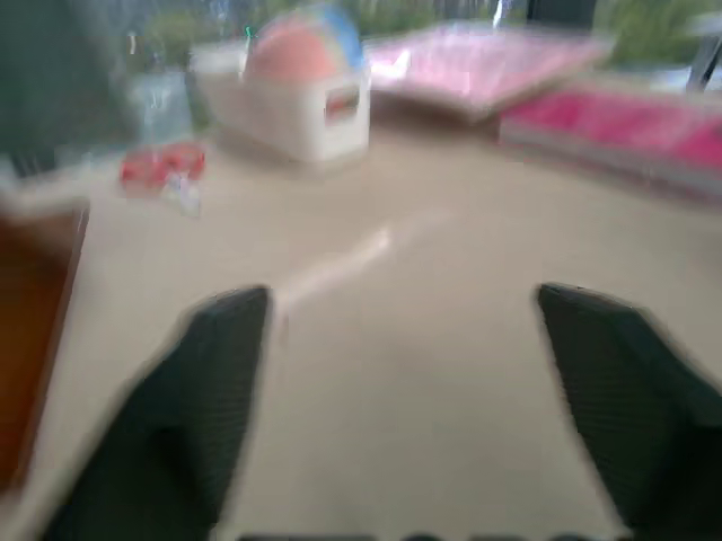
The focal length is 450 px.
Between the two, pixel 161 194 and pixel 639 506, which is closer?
pixel 639 506

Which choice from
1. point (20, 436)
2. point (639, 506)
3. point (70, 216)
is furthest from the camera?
point (70, 216)

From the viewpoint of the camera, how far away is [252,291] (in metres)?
0.10

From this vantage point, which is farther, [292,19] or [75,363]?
[292,19]

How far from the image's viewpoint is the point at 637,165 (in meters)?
0.36

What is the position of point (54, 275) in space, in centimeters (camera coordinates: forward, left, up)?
(29.4, 20.5, -0.2)

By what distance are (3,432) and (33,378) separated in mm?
32

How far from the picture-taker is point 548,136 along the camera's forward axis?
411 mm

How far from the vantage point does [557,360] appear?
9.2 cm

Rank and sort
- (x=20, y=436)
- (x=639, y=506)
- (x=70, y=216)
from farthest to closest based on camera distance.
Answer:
1. (x=70, y=216)
2. (x=20, y=436)
3. (x=639, y=506)

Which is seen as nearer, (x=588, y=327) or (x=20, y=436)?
(x=588, y=327)

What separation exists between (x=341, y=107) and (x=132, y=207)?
0.21 metres

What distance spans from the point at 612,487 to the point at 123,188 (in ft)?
1.51

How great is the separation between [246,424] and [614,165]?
0.39 m

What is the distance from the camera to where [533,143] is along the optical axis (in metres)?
0.42

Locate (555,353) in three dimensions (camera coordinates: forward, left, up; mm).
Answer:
(93, -41, -17)

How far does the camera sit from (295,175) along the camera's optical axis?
423 millimetres

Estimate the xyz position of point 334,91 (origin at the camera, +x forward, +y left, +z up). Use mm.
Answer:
(414, 25, 169)

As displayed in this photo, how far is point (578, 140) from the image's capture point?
394mm

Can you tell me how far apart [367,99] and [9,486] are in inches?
15.73

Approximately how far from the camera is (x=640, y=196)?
1.102 feet

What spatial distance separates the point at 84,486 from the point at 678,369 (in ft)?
0.28

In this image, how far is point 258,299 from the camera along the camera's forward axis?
0.10 m
